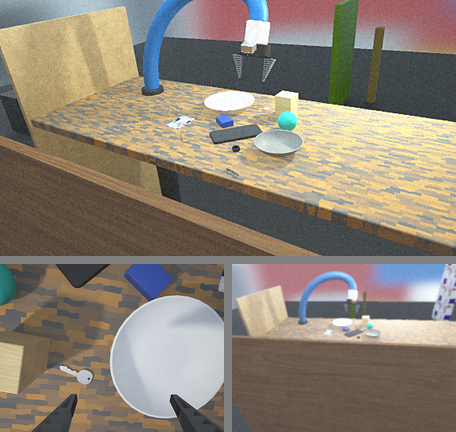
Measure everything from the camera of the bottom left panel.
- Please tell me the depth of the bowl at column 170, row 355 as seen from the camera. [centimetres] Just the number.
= 22.5
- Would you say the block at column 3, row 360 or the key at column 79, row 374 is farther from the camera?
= key
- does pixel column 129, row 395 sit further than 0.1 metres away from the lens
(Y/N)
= Y.
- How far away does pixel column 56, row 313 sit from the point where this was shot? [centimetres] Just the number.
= 20.5
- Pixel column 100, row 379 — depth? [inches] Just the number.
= 8.9
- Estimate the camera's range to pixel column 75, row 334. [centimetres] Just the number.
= 21.2
